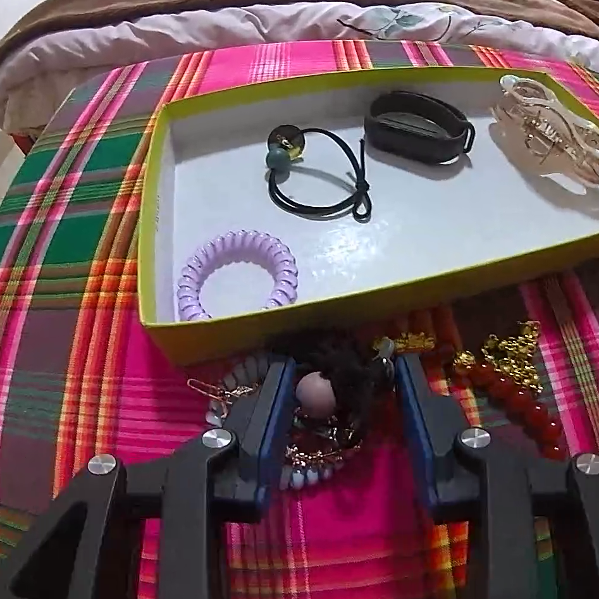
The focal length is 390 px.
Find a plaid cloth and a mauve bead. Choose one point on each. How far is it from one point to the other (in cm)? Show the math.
Plaid cloth: pixel (55, 390), depth: about 12.7 cm
Mauve bead: pixel (316, 388), depth: about 11.9 cm
Gap across the image: about 11.8 cm
Depth gap = 12.7 - 11.9 = 0.8 cm
Distance = sqrt(gap across the image^2 + depth gap^2) = sqrt(11.8^2 + 0.8^2) = 11.8 cm
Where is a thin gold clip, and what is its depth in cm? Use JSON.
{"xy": [214, 388], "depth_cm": 13.4}
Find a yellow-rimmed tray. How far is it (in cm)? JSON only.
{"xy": [511, 273], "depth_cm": 15.5}
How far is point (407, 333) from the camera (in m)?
0.15
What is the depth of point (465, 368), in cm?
14.2
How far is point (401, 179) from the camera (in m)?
0.21
